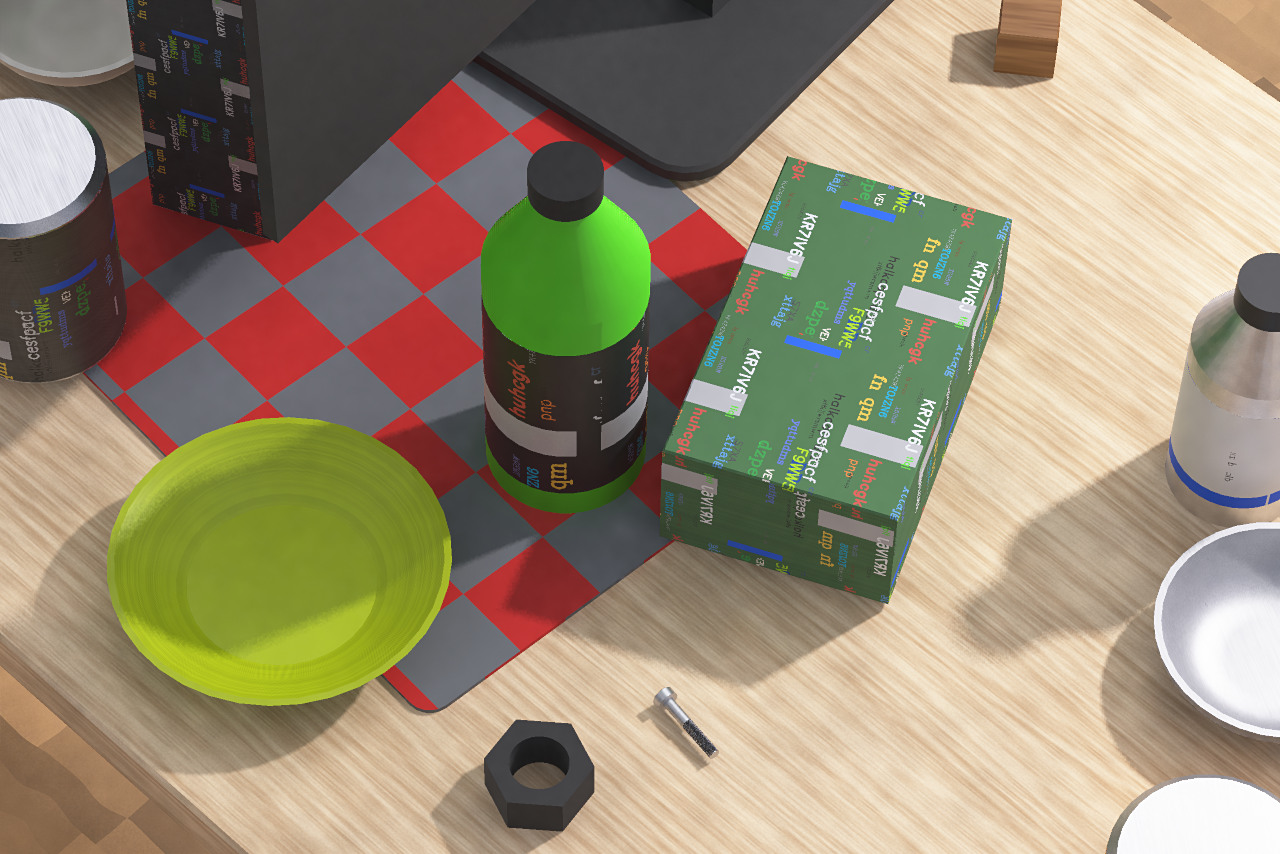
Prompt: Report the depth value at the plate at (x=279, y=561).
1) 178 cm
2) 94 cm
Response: 1

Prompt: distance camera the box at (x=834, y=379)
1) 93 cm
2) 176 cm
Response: 2

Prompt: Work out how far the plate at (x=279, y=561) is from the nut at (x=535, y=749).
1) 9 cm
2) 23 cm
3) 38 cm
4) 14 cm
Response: 4

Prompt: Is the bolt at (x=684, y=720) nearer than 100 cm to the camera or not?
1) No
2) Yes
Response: 1

